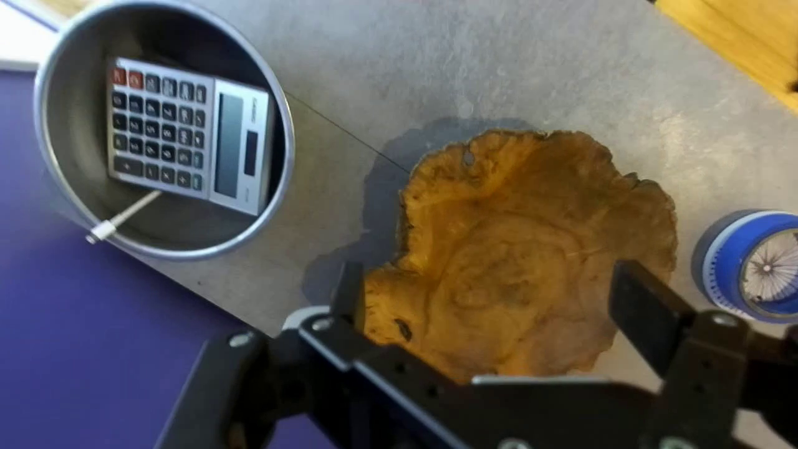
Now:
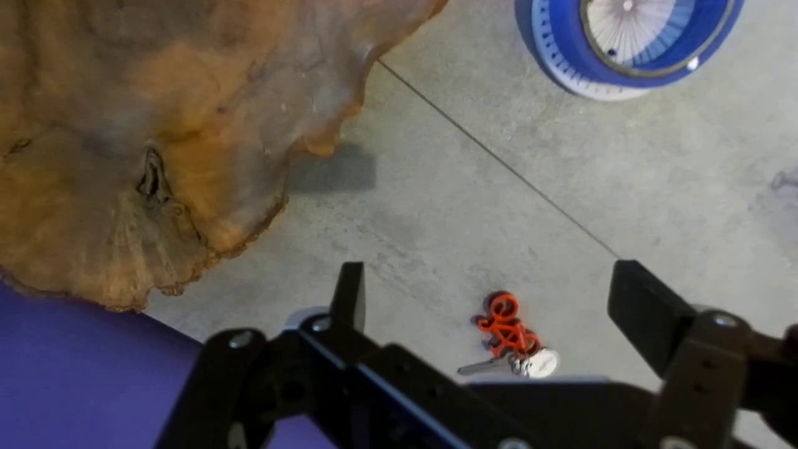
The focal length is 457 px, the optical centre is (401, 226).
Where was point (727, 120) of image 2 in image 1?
out of view
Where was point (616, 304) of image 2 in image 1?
on the gripper
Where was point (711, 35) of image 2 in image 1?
out of view
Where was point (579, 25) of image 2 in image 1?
[738, 287]
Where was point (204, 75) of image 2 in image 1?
[510, 321]
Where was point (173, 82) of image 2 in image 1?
[494, 325]
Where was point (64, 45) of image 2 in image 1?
[441, 311]
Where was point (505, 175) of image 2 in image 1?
hidden
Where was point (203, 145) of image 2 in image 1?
[513, 362]
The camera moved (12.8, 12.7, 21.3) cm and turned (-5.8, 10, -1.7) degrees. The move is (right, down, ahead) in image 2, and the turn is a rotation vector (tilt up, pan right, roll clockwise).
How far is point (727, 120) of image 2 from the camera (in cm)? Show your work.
Match in image 1: out of view, so can't triangulate
Estimated depth ~ 29.3 cm
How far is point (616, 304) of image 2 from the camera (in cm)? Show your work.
Match in image 1: it moves with the camera, so can't triangulate
Estimated depth ~ 15.7 cm
